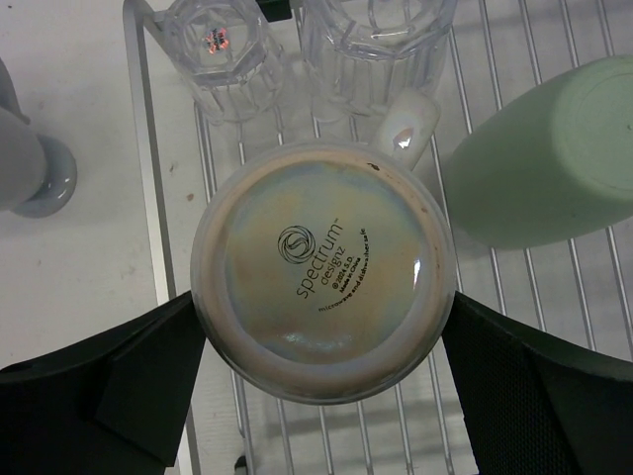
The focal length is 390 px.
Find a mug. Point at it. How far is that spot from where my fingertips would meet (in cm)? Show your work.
Where the fingertips would meet: at (320, 290), depth ≈ 14.9 cm
Mug: at (323, 257), depth ≈ 12.3 cm
Ahead = object depth − fingertip depth = 12.3 − 14.9 = -2.6 cm
Right of the fingertips ≈ 0.1 cm
Down from the fingertips ≈ -1.3 cm
Straight-line distance = √(ahead² + right² + down²) = √((-2.6)² + 0.1² + (-1.3)²) = 2.9 cm
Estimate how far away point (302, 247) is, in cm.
12.4
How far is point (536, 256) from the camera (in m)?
0.279
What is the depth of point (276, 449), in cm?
28.0
